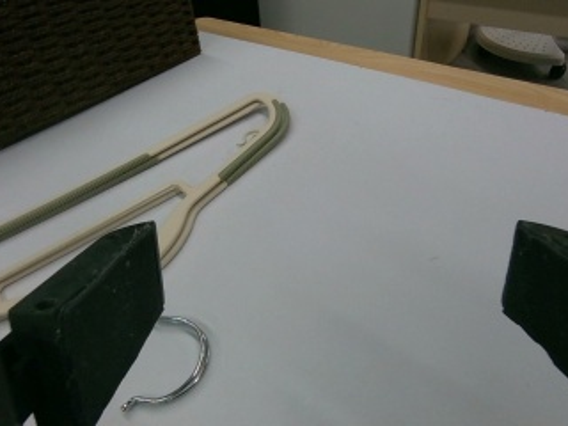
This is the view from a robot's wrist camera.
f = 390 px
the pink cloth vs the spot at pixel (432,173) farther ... No pink cloth in this image
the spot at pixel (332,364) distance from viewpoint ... 20.1cm
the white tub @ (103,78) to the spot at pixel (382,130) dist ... Not in view
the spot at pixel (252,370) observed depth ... 20.4cm
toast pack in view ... No
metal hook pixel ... (203,357)
